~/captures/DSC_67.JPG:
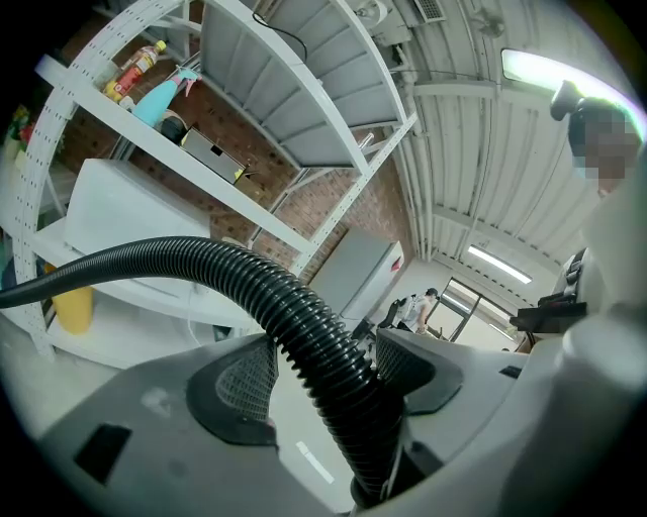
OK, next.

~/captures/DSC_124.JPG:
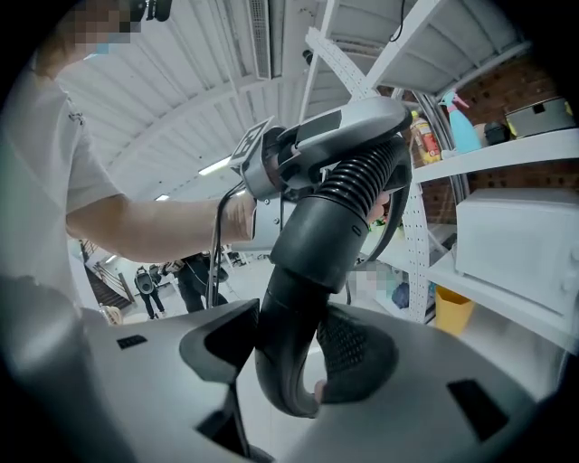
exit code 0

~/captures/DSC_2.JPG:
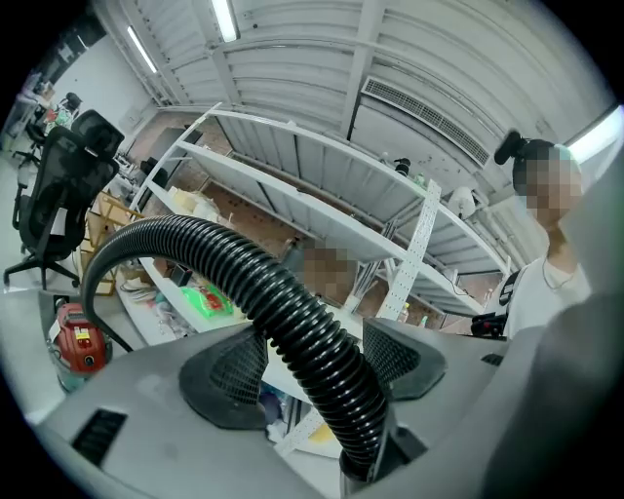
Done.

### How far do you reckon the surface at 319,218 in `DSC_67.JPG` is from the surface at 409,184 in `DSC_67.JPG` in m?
1.42 metres

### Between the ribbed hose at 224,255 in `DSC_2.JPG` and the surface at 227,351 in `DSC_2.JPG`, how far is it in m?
0.06 metres

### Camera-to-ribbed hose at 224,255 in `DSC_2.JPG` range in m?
0.09 metres

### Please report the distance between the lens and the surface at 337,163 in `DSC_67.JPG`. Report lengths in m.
0.71 metres

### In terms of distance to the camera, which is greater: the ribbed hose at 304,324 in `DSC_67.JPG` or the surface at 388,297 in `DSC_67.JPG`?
the surface at 388,297 in `DSC_67.JPG`

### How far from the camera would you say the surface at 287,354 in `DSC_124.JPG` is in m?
0.09 metres

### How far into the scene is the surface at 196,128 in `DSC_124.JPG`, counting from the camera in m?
1.61 metres

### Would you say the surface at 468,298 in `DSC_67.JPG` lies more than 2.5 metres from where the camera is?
yes

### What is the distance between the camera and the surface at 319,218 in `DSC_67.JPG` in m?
1.41 metres

